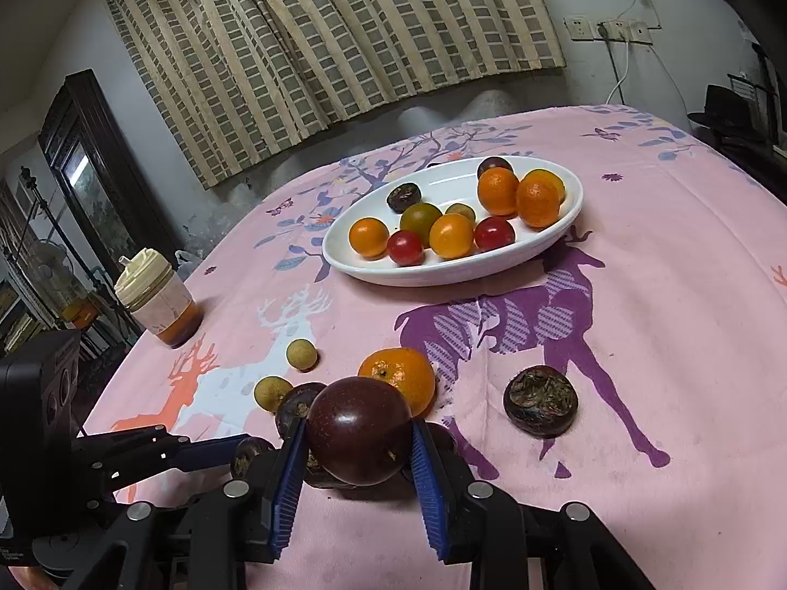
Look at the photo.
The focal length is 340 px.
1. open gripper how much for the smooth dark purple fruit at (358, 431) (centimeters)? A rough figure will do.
4
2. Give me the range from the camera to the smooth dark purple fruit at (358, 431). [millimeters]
108
